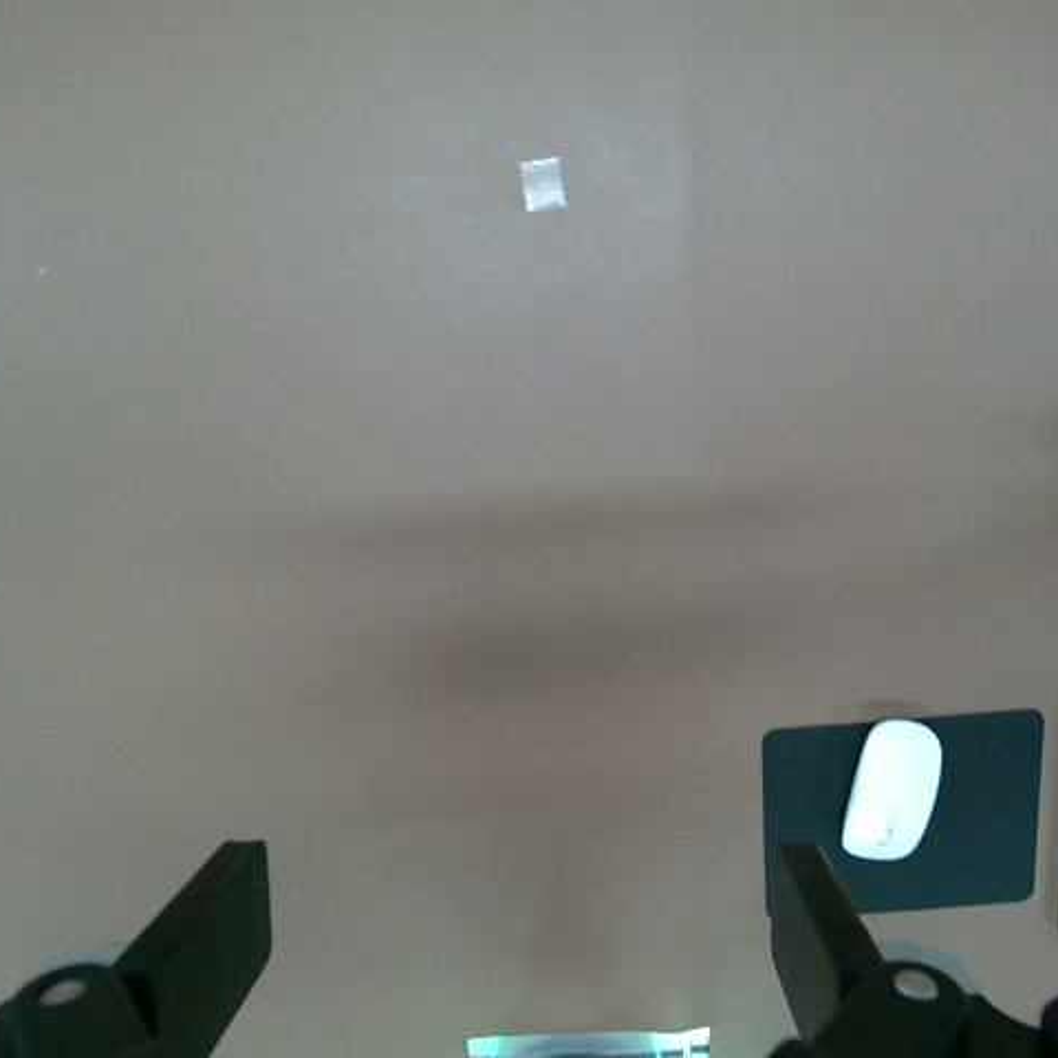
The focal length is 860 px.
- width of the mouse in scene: 6.1 cm.
